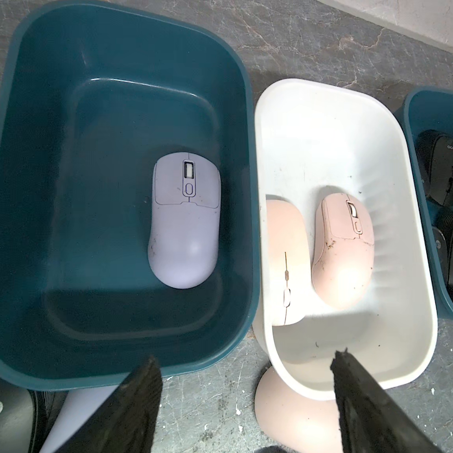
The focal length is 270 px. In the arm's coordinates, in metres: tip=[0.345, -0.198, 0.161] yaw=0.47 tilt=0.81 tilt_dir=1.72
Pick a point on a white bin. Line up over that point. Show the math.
White bin: pixel (414, 318)
Going straight down, the gripper lands at: (206, 344)
Offset right in the picture ~ 0.191 m
Offset up in the picture ~ 0.013 m
Picture right, in the arm's axes = (cos(yaw), sin(yaw)) = (cos(0.47), sin(0.47)) = (0.892, 0.453)
Picture up, in the arm's axes = (-sin(yaw), cos(yaw)) = (-0.453, 0.892)
Move = offset right * picture right + offset up * picture up = 0.191 * (0.892, 0.453) + 0.013 * (-0.453, 0.892) = (0.164, 0.098) m
Goal = tip + move = (0.345, -0.198) + (0.164, 0.098) = (0.509, -0.100) m
Distance to move = sqrt(0.164**2 + 0.098**2) = 0.191 m
Lined up before moving (within 0.02 m)? 0.191 >= 0.02, so no
